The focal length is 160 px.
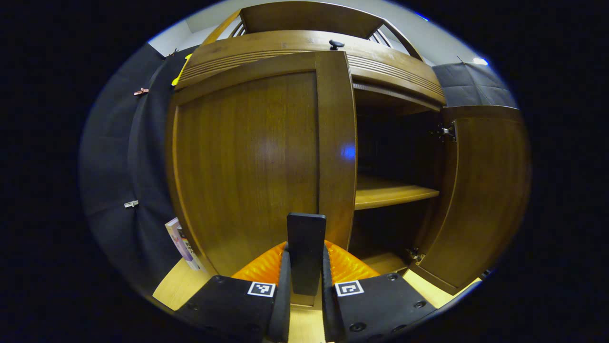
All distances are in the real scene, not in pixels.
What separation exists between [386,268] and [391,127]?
534mm

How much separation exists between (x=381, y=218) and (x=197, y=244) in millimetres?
612

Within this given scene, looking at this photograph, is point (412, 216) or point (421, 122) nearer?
point (421, 122)

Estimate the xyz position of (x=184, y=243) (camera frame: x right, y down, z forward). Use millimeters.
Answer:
(-381, 253, 331)

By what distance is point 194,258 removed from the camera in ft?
1.13

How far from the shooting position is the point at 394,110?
0.33 m

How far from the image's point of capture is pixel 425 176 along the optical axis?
0.985ft

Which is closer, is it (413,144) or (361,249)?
(413,144)

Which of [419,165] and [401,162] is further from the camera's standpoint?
[401,162]

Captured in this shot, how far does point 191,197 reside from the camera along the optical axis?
184mm

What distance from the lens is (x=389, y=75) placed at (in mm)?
174

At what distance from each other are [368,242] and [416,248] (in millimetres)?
218

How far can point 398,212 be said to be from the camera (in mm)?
422

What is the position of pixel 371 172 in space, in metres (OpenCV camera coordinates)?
(0.279, -0.010, 0.570)

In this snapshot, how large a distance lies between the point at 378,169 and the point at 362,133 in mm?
181

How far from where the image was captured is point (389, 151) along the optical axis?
48.0 centimetres

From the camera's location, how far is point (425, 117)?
268 mm
